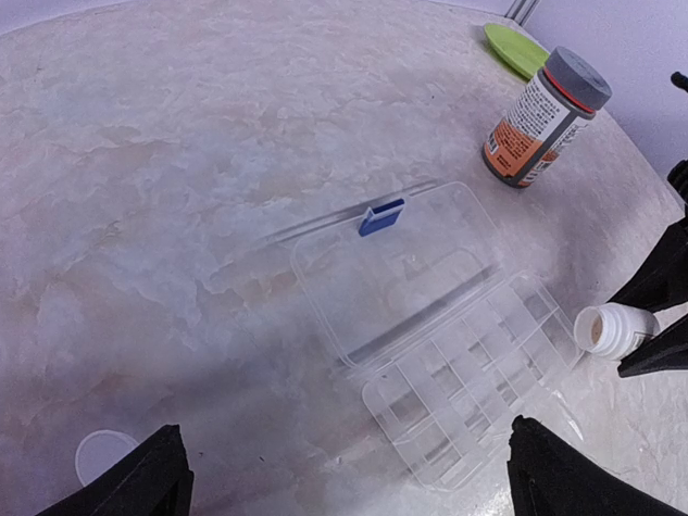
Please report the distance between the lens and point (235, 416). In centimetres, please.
Point (235, 416) sits about 14.7 centimetres away.
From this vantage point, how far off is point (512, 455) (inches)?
It's roughly 3.6 inches from the lens.
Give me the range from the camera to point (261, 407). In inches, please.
I'd estimate 6.0 inches.
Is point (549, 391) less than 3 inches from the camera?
No.
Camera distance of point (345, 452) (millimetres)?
I'd estimate 153 millimetres.
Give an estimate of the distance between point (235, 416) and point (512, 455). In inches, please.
Roughly 4.3 inches.
